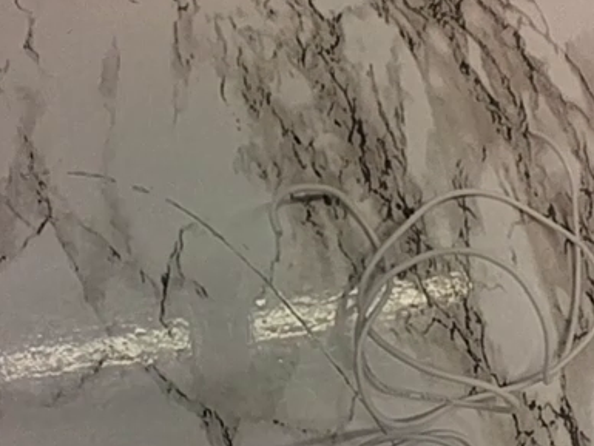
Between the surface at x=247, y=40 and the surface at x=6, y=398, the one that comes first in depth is the surface at x=6, y=398.
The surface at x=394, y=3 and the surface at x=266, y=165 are 7 centimetres apart.
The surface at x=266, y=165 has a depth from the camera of 15 centimetres.
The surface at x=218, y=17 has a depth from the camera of 16 centimetres.
